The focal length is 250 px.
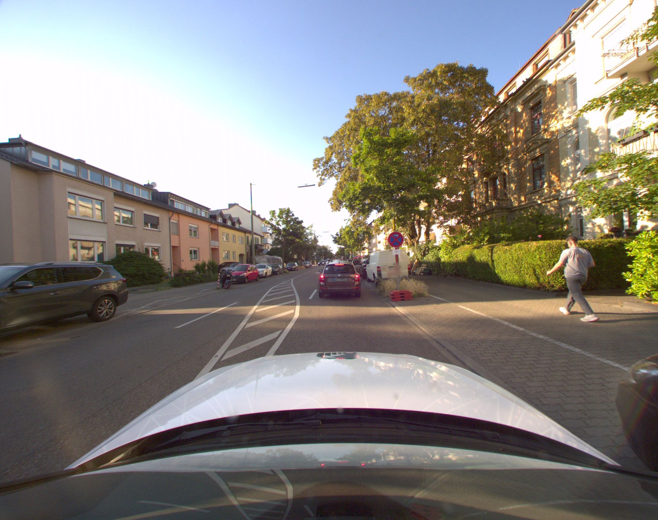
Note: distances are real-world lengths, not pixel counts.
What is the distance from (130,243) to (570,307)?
95.9ft

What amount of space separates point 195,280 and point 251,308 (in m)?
14.0

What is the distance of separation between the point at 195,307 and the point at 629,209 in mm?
12782

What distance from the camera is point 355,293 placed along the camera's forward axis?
32.4 feet

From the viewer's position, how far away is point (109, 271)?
7979mm

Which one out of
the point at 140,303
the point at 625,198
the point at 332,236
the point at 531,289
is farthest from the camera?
the point at 332,236

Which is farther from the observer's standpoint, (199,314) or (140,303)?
(140,303)

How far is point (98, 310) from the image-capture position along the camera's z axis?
740 centimetres

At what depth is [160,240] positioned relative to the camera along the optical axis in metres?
26.2

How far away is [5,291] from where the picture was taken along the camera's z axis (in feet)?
17.5

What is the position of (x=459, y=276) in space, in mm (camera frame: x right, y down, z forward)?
(7241, 1019, 14147)

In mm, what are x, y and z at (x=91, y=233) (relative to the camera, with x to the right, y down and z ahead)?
(-17514, -1745, 17788)

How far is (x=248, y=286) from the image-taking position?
1724cm

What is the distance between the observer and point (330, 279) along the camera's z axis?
9322 mm

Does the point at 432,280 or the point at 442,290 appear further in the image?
the point at 432,280

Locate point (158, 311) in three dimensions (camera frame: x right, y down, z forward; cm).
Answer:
(-633, 190, 889)

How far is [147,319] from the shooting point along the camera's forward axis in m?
7.41

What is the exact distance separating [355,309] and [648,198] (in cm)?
736

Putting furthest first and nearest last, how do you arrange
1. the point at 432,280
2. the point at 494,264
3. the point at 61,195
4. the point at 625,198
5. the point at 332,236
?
the point at 332,236 > the point at 61,195 > the point at 432,280 > the point at 494,264 > the point at 625,198

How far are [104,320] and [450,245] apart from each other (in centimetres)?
1605

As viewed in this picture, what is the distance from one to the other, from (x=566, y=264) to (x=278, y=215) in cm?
3396

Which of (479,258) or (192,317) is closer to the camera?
(192,317)

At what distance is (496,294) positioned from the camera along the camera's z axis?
8.81 metres
